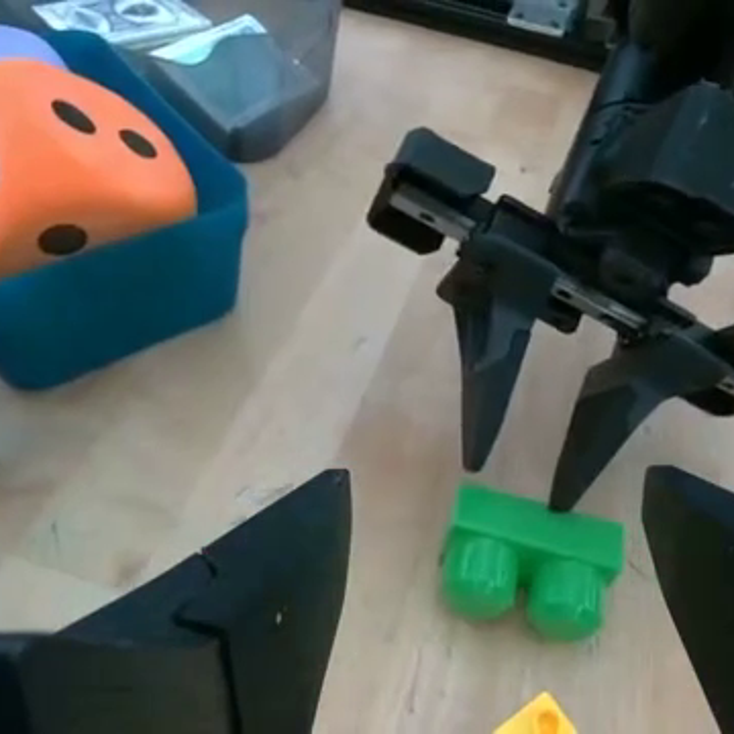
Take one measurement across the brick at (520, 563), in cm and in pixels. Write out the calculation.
Real size: about 6.0 cm
Edge pixels: (445, 543), (609, 587)
Apparent size = sqrt((609 - 445)^2 + (587 - 543)^2) = 170 px
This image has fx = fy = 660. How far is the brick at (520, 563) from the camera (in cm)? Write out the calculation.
Depth = focal length * real size / apparent size = 660 * 6.0 / 170 = 23.3 cm
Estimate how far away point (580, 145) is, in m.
0.263
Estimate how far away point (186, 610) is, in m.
0.062
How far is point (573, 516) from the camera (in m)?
0.245
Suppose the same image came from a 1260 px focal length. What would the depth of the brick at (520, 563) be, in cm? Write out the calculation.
Depth = focal length * real size / apparent size = 1260 * 6.0 / 170 = 44.5 cm
